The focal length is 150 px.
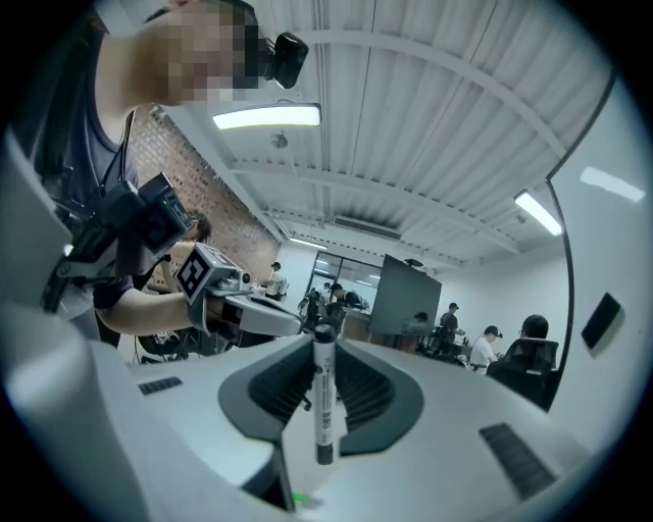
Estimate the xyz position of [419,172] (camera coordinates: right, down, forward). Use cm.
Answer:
(123.6, -113.4, 168.2)

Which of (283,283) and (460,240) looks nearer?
(460,240)

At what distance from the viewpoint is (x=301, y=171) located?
219.1cm

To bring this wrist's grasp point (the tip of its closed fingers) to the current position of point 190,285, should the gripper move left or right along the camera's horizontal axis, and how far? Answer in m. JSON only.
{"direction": "left", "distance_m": 0.160}

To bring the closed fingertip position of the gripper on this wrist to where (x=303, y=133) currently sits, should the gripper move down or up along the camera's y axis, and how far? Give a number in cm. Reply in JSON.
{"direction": "up", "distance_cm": 162.2}

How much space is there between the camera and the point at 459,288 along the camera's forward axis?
11.368 feet

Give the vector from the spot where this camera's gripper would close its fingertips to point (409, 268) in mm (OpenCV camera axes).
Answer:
(883, 47, 1381)

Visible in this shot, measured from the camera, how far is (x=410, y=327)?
150.3 centimetres

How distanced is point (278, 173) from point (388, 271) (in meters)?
2.18

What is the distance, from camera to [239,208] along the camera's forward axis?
2.93 m

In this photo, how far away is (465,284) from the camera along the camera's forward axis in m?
3.27

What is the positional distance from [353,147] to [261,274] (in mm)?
4285

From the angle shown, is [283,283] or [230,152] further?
[283,283]

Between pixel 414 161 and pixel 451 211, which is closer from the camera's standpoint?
pixel 414 161

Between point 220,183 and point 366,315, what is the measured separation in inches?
123.41

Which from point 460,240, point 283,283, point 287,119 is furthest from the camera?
point 283,283

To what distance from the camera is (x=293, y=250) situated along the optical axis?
4.71 meters

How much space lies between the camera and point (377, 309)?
1.27 meters

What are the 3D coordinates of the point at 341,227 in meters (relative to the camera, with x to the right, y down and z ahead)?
(0.325, -0.651, 3.157)

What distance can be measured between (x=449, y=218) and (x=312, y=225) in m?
2.88

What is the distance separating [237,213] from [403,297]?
3.30 m

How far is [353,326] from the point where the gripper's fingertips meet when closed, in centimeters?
200.3

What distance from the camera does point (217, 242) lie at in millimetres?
2558

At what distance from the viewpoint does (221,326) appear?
0.540ft

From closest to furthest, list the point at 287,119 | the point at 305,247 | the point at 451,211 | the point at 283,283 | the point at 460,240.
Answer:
the point at 287,119, the point at 451,211, the point at 460,240, the point at 283,283, the point at 305,247

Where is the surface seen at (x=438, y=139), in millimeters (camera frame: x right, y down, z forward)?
(1178, -1259, 1150)

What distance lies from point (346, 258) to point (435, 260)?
2.57 meters
